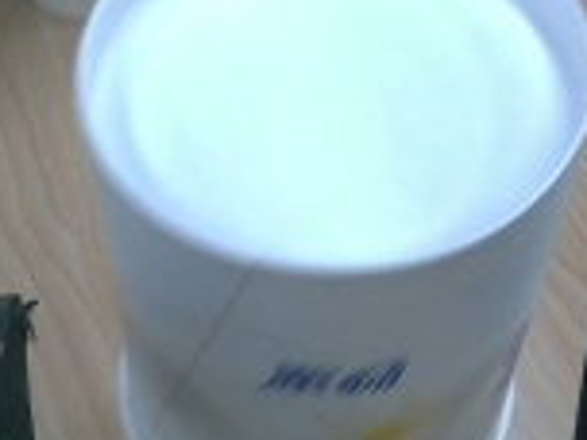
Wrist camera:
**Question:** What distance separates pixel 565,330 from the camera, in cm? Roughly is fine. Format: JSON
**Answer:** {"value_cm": 27}

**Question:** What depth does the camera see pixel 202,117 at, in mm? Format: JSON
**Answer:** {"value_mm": 100}

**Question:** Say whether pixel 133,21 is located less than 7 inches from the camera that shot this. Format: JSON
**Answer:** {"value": true}

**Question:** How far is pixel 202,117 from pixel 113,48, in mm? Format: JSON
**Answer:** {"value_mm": 15}

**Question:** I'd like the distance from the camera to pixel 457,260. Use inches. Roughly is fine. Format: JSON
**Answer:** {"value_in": 3}

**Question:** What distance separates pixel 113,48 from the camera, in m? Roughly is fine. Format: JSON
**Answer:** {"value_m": 0.10}

